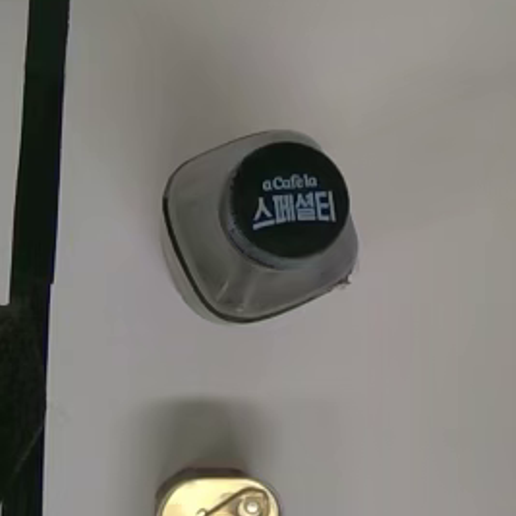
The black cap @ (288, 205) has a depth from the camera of 9in.
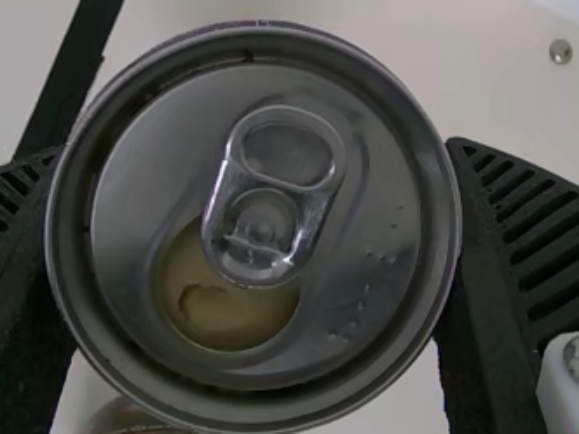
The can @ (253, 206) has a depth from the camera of 4in.
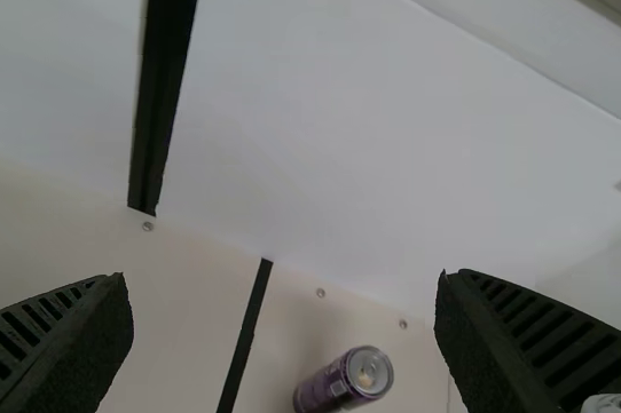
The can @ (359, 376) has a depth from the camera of 18in.
